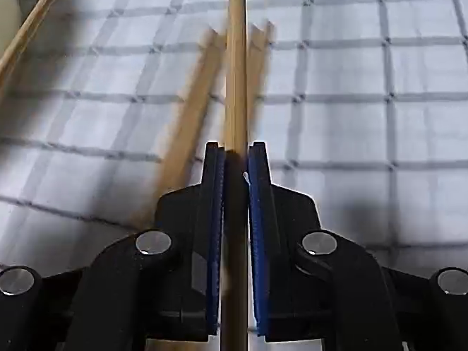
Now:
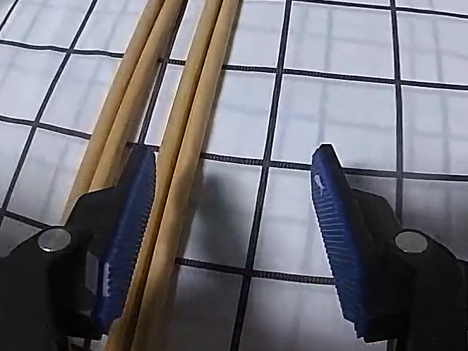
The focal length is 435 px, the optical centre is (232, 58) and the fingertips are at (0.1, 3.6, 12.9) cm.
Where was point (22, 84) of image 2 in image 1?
[76, 184]
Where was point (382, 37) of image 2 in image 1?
[380, 127]
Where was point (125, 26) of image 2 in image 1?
[159, 132]
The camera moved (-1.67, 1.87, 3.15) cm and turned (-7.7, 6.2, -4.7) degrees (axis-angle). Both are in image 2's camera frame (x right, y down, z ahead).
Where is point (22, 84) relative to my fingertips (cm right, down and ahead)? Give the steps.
In image 1: (76, 184)
Lens distortion: too large to triangulate
Estimated depth ≈ 17.9 cm
Right of the camera ≈ -9.5 cm
Down from the camera ≈ 1.1 cm
From the fingertips = (right, down, depth) - fingertips = (-9.5, 1.1, 17.9) - (0.1, 3.6, 12.9) = (-9.6, -2.5, 5.0) cm
If I closed now, would that point be between the fingertips? no
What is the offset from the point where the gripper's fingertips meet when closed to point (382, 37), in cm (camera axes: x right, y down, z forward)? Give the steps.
In image 1: (380, 127)
Lens distortion: small
With the camera's turn undone = (380, 127) rotated by (7.7, -6.2, 4.7) degrees = (324, 76)
Parallax in x = 324 - 382 = -58 px
Pixels from centre = 324 - 232 = 92 px
Depth = (focal length × move right - pixels from centre × move ahead) / parallax = (435 × (-1.67) - 92 × 3.15) / (-58) = (-726.45 - 289.8) / (-58) = -1016.25 / (-58) = 17.5 cm
Right of the camera ≈ 6.3 cm
Down from the camera ≈ -0.9 cm
From the fingertips = (right, down, depth) - fingertips = (6.3, -0.9, 17.5) - (0.1, 3.6, 12.9) = (6.2, -4.5, 4.6) cm
If I closed now, would that point be between the fingertips? no
